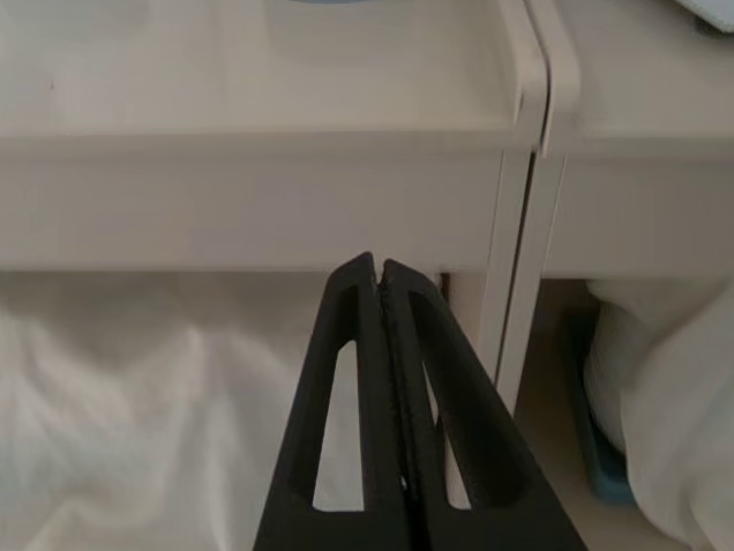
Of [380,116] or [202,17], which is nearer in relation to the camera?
[380,116]

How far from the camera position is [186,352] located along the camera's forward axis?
697 millimetres

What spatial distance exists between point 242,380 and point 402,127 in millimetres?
365

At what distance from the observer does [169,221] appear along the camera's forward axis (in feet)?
1.503

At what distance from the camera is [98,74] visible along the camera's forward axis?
0.475m

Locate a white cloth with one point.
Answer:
(36,434)

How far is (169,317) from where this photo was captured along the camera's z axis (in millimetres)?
707

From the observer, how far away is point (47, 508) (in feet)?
2.532

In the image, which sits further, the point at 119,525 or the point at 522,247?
the point at 119,525

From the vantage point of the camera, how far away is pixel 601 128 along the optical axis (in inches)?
16.44

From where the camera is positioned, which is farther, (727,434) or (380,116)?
(727,434)

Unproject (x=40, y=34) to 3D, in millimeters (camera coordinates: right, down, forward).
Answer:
(-232, -171, 524)

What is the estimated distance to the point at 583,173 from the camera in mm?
429

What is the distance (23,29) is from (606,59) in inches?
15.71

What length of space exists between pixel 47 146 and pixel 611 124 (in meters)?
0.314

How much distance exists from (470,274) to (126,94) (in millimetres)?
247

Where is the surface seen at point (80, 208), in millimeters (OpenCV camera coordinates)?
(-176, -42, 451)

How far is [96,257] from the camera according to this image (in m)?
0.478
